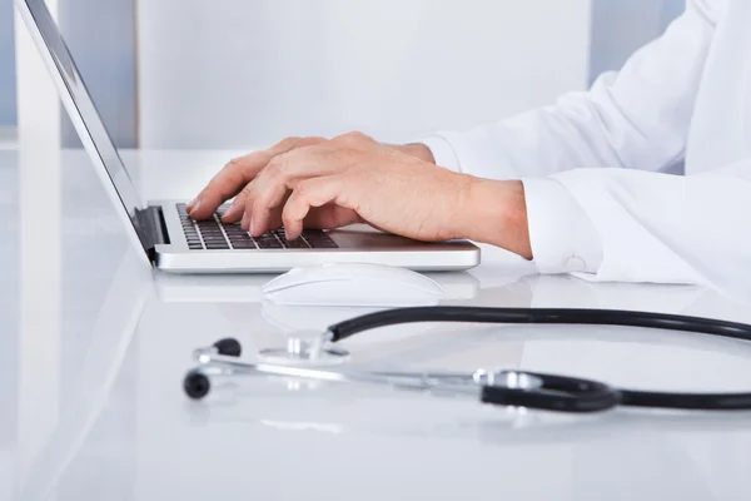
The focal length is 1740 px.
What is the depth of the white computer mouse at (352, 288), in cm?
113.9
